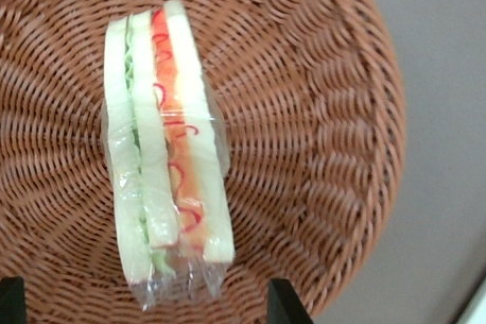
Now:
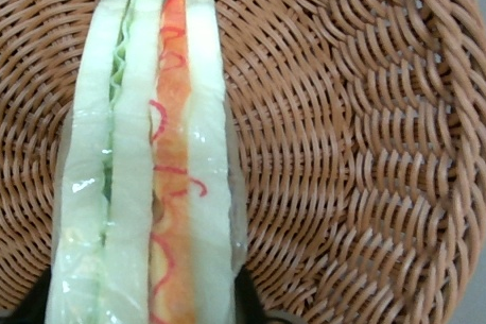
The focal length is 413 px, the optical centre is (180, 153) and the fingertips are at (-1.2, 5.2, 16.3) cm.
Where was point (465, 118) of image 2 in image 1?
[368, 57]
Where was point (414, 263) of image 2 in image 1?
[363, 168]
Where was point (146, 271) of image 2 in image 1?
[168, 181]
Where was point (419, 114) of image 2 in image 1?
[344, 60]
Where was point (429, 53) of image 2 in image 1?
[337, 17]
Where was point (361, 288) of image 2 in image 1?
[334, 196]
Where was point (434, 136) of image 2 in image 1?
[356, 74]
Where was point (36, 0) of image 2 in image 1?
[63, 34]
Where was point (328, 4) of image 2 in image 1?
out of view
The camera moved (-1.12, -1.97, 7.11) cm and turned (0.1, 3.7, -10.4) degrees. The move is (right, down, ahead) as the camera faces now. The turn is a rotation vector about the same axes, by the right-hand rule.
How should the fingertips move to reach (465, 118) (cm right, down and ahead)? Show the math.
Match in image 1: (368, 57)
Lens distortion: small
With the camera's turn undone = (368, 57) rotated by (-0.1, -3.7, 10.4) degrees = (350, 93)
Disparity in x = 350 - 465 = -115 px
Pixels from centre = 350 - 180 = 170 px
Depth = (focal length * move right - pixels from centre * move ahead) / disparity = (413 * (-1.12) - 170 * 7.11) / (-115) = (-462.56 - 1208.7) / (-115) = -1671.26 / (-115) = 14.5 cm
Right of the camera = (x - centre x) * depth / focal length = (465 - 180) * 14.5 / 413 = 10.0 cm
Down from the camera = (y - centre y) * depth / focal length = (118 - 153) * 14.5 / 413 = -1.2 cm
From the fingertips = (right, down, depth) - fingertips = (10.0, -1.2, 14.5) - (-1.2, 5.2, 16.3) = (11.2, -6.4, -1.8) cm
Between the fingers? no
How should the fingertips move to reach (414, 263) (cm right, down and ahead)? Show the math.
Match in image 1: (363, 168)
Lens distortion: small
With the camera's turn undone = (363, 168) rotated by (-0.1, -3.7, 10.4) degrees = (327, 198)
Disparity in x = 327 - 414 = -87 px
Pixels from centre = 327 - 180 = 147 px
Depth = (focal length * move right - pixels from centre * move ahead) / disparity = (413 * (-1.12) - 147 * 7.11) / (-87) = (-462.56 - 1045.17) / (-87) = -1507.73 / (-87) = 17.3 cm
Right of the camera ~ 9.9 cm
Down from the camera ~ 4.7 cm
From the fingertips = (right, down, depth) - fingertips = (9.9, 4.7, 17.3) - (-1.2, 5.2, 16.3) = (11.1, -0.5, 1.0) cm
Between the fingers? no
